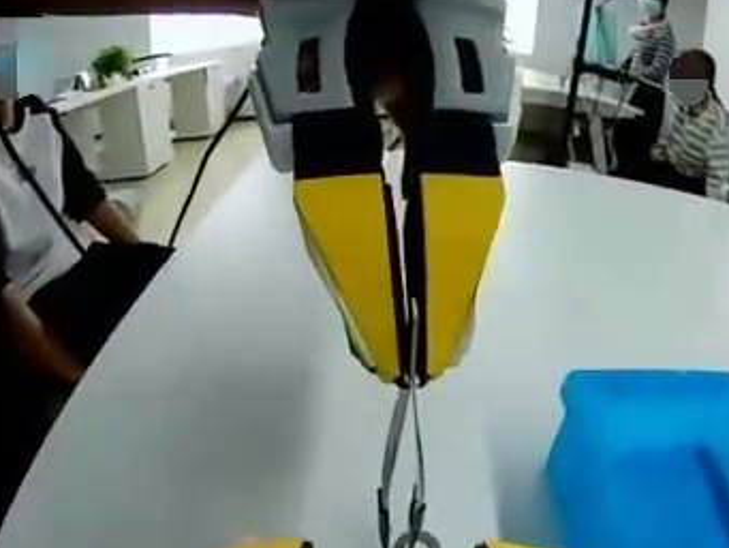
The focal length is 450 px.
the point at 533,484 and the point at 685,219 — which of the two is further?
the point at 685,219

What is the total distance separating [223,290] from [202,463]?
0.507ft

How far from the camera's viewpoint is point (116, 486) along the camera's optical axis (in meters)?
0.176

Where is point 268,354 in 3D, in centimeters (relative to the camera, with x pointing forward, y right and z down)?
(26.2, -5.8, 4.7)

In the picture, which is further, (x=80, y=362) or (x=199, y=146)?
(x=199, y=146)

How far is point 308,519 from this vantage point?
16.9 centimetres

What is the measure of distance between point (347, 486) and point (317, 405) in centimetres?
5.3

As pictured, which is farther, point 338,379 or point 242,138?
point 242,138

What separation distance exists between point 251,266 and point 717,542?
35.8 centimetres

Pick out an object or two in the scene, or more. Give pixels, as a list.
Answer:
- tweezers (400,439)

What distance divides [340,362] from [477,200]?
171mm

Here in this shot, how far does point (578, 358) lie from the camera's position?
10.16 inches

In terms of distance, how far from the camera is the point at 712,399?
0.173 metres

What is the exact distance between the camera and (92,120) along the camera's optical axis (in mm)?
2766

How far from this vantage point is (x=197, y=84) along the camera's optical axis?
3558 millimetres

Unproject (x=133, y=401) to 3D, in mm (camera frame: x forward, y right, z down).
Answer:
(225, -132, 67)

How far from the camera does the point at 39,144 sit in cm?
68.9

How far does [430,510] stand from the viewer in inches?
6.79
